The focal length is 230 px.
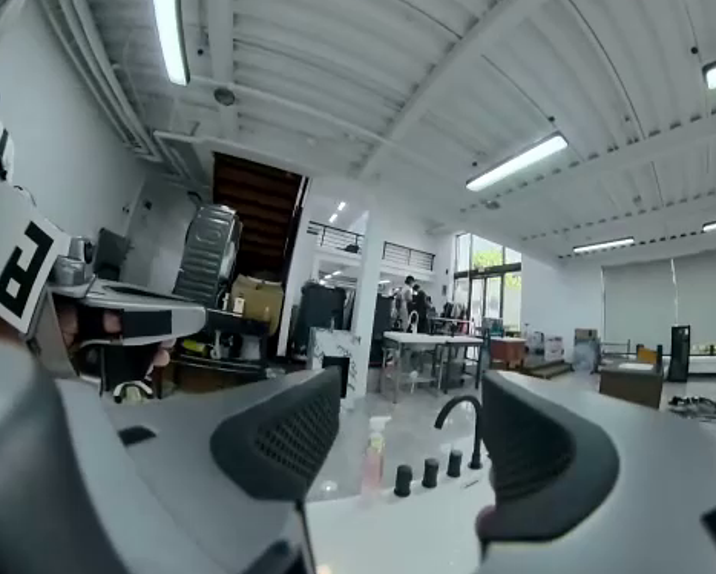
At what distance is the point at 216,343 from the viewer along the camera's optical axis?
7.401ft

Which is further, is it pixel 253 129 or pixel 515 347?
pixel 515 347

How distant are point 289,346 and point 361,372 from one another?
98.0cm

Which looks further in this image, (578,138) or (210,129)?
(210,129)

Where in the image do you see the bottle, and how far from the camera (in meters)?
(373, 456), 0.528 meters

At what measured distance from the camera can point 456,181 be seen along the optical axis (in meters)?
2.800

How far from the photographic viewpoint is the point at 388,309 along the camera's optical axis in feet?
11.510

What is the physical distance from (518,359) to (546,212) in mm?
2819

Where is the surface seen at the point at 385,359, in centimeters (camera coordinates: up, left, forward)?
(-104.4, -36.9, 325.7)

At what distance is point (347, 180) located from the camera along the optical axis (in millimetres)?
2926

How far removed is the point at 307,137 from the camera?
2487 millimetres

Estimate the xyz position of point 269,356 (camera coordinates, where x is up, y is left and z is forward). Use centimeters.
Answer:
(-84.9, 109.4, 282.0)

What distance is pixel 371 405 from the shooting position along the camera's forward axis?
2.628 m

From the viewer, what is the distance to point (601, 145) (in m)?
1.261

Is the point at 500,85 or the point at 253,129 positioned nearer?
the point at 500,85

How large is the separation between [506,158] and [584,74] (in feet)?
3.420

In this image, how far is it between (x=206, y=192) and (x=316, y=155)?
2.734m

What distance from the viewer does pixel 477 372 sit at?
10.937 feet
